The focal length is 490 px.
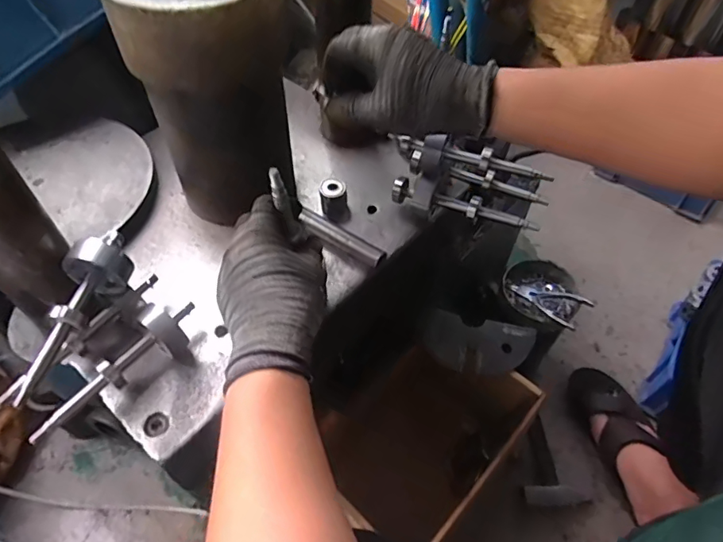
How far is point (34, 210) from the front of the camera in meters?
0.397

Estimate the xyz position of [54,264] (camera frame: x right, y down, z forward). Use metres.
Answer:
(-0.264, -0.006, 0.425)

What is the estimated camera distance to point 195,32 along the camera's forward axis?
37.3 cm

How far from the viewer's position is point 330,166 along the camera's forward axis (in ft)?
2.073

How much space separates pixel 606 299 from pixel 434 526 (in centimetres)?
61.6

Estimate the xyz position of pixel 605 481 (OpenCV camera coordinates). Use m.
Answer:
(0.415, 0.357, 0.840)

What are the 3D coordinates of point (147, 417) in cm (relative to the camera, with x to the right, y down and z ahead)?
(-18.9, 12.9, 43.7)

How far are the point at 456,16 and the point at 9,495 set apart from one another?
3.231 feet

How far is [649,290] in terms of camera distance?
3.661ft

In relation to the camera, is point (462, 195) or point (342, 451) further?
point (342, 451)

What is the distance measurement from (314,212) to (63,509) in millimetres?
663

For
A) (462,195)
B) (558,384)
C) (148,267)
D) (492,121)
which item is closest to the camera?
(492,121)

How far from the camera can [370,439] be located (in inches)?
32.41

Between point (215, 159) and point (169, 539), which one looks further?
point (169, 539)

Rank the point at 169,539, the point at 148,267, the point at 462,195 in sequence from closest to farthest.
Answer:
the point at 148,267
the point at 462,195
the point at 169,539

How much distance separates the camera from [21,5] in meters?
0.572

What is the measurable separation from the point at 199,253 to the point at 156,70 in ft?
0.676

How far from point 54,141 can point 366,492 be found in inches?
26.77

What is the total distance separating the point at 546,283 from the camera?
86.5cm

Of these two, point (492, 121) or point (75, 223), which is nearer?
point (492, 121)

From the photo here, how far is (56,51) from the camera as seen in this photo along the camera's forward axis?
2.007ft

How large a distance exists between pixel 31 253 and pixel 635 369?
1.020 m

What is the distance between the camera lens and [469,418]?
2.723 ft
